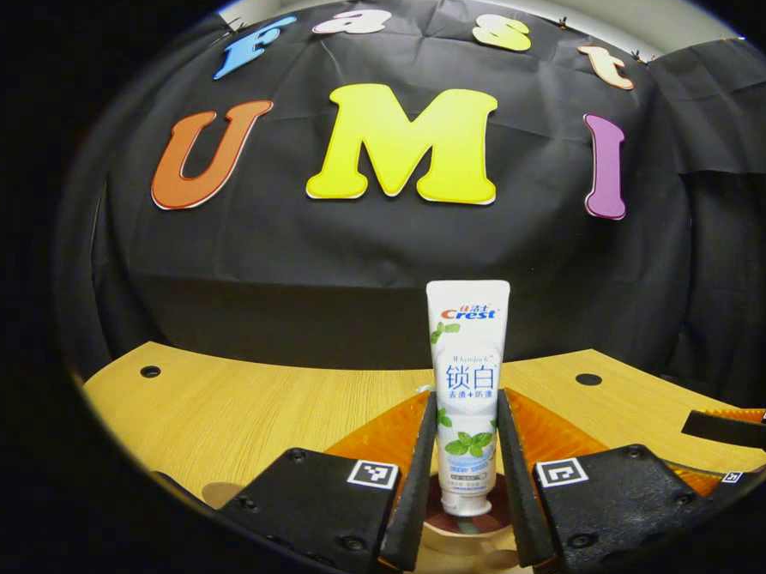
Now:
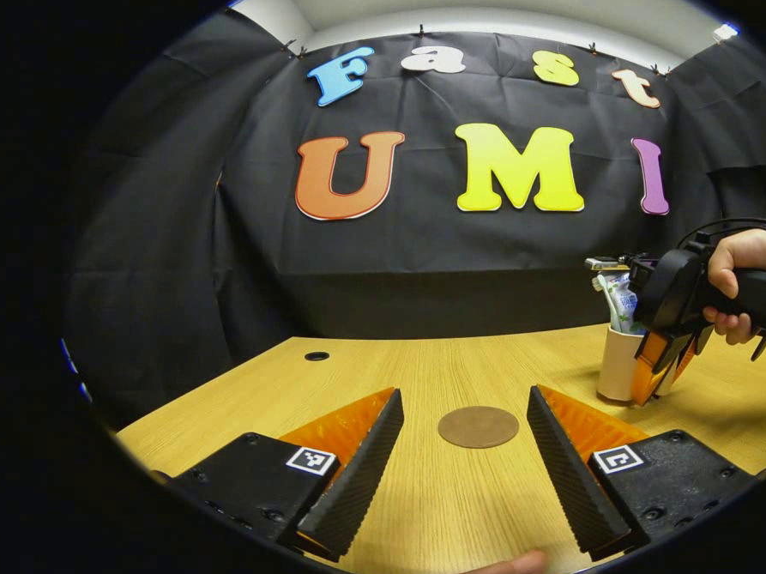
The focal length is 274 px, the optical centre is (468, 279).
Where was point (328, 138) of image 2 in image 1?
[200, 113]
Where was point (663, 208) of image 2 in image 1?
[617, 211]
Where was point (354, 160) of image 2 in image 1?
[213, 136]
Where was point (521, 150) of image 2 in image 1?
[412, 116]
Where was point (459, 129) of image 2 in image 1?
[336, 92]
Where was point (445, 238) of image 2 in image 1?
[284, 236]
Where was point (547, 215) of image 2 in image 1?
[435, 209]
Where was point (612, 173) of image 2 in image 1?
[549, 156]
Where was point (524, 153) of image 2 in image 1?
[416, 120]
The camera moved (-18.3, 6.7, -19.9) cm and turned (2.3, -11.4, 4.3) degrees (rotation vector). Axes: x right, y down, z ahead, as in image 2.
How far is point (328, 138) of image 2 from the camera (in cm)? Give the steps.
In image 1: (200, 113)
Lens distortion: too large to triangulate
Depth ≈ 58.7 cm
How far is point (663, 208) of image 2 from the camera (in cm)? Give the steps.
In image 1: (617, 211)
Lens distortion: too large to triangulate
Depth ≈ 69.9 cm
